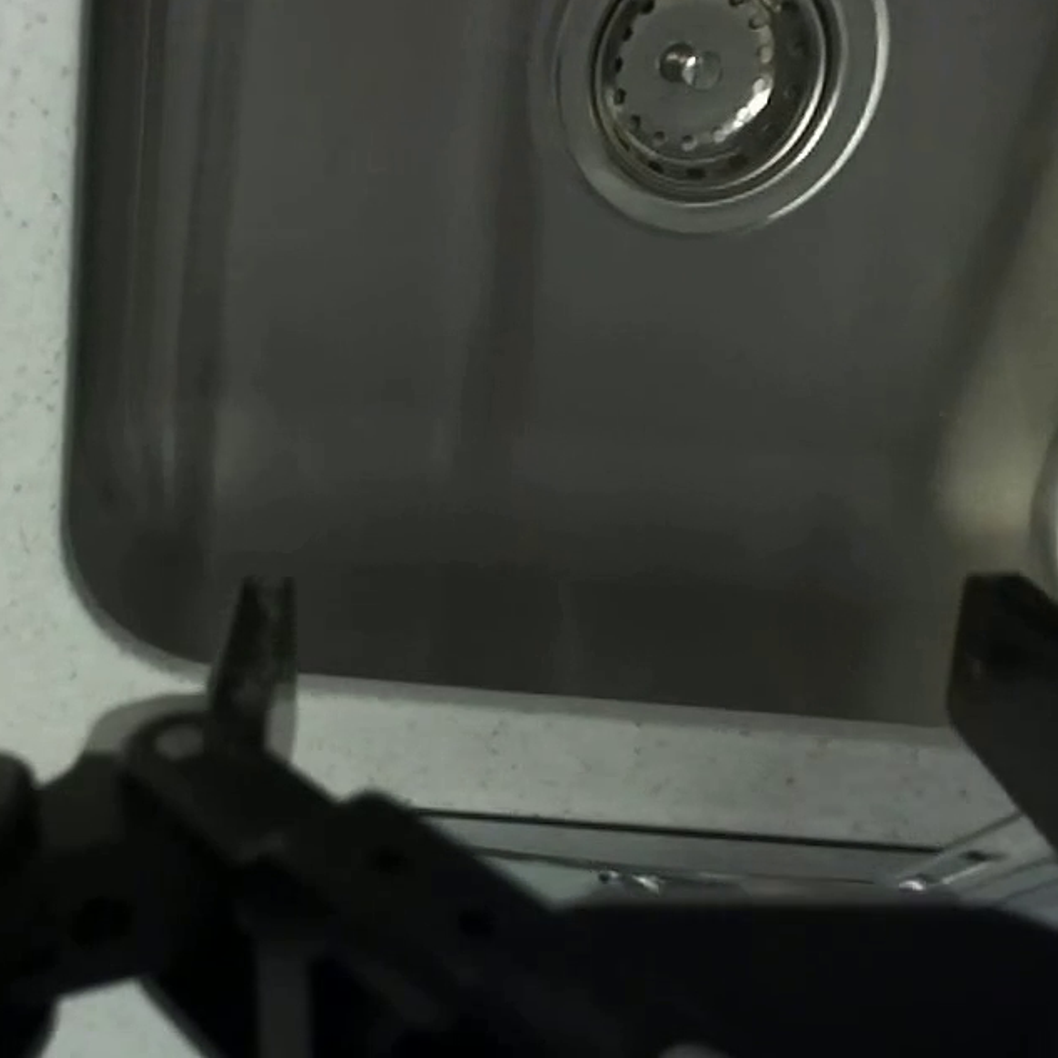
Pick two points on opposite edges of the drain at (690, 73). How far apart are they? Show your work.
True size ≈ 8.3 cm
Opposite edges: (594, 73), (826, 73)
Apparent size = 826 - 594 = 232 px
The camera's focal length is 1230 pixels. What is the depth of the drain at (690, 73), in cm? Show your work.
Depth = focal length · true size / apparent size = 1230 · 8.3 / 232 = 44.0 cm
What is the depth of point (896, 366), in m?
0.468
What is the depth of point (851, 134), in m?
0.438
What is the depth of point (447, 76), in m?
0.422
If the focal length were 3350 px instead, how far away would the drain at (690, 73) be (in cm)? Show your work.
Depth = focal length · true size / apparent size = 3350 · 8.3 / 232 = 119.8 cm
